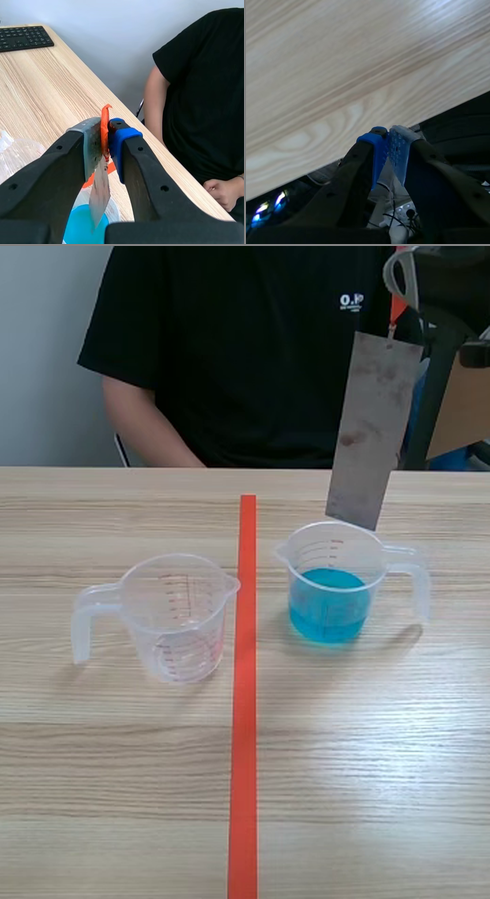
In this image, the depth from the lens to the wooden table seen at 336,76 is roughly 16.3 centimetres.
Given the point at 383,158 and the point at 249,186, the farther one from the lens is the point at 249,186.
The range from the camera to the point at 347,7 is 15.8 centimetres.
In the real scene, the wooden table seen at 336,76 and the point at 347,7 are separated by 5.4 centimetres, point to point.
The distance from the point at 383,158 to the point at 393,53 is 8.0 centimetres.
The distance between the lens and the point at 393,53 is 15.2 centimetres.
